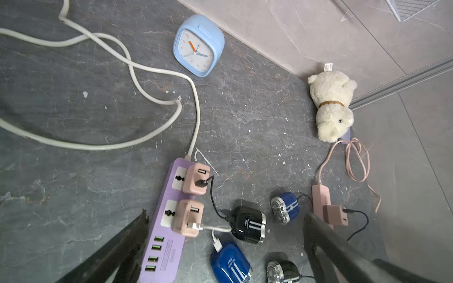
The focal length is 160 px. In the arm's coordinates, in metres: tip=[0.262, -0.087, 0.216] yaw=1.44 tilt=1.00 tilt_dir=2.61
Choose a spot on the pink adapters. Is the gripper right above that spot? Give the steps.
Pink adapters: at (187, 218)
Where the gripper would land: (164, 216)
Gap right in the image ≈ 0.019 m
Gap up in the image ≈ 0.000 m
Image right, in the arm's axes = (cos(yaw), sin(yaw)) = (cos(1.44), sin(1.44)) = (0.130, 0.991)
Image up, in the arm's axes = (-sin(yaw), cos(yaw)) = (-0.991, 0.130)
Move = gap right · image right + gap up · image up = 0.019 · (0.130, 0.991) + 0.000 · (-0.991, 0.130) = (0.002, 0.019) m
Goal = tip + move = (0.262, -0.087) + (0.002, 0.019) = (0.264, -0.068) m
Distance to move = √(0.002² + 0.019²) = 0.019 m
Lined up (within 0.02 m)? 0.019 < 0.02, so yes
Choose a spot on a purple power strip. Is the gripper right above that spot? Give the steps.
Purple power strip: at (161, 245)
Where the gripper would land: (164, 216)
Gap right in the image ≈ 0.001 m
Gap up in the image ≈ -0.033 m
Image right, in the arm's axes = (cos(yaw), sin(yaw)) = (cos(1.44), sin(1.44)) = (0.130, 0.991)
Image up, in the arm's axes = (-sin(yaw), cos(yaw)) = (-0.991, 0.130)
Move = gap right · image right + gap up · image up = 0.001 · (0.130, 0.991) + (-0.033) · (-0.991, 0.130) = (0.033, -0.003) m
Goal = tip + move = (0.262, -0.087) + (0.033, -0.003) = (0.295, -0.090) m
Distance to move = √(0.033² + (-0.003)²) = 0.033 m
Lined up (within 0.02 m)? 0.033 ≥ 0.02, so no
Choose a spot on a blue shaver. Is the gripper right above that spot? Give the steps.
Blue shaver: at (230, 261)
Where the gripper would land: (164, 216)
Gap right in the image ≈ 0.113 m
Gap up in the image ≈ -0.064 m
Image right, in the arm's axes = (cos(yaw), sin(yaw)) = (cos(1.44), sin(1.44)) = (0.130, 0.991)
Image up, in the arm's axes = (-sin(yaw), cos(yaw)) = (-0.991, 0.130)
Move = gap right · image right + gap up · image up = 0.113 · (0.130, 0.991) + (-0.064) · (-0.991, 0.130) = (0.078, 0.104) m
Goal = tip + move = (0.262, -0.087) + (0.078, 0.104) = (0.340, 0.017) m
Distance to move = √(0.078² + 0.104²) = 0.130 m
Lined up (within 0.02 m)? 0.130 ≥ 0.02, so no
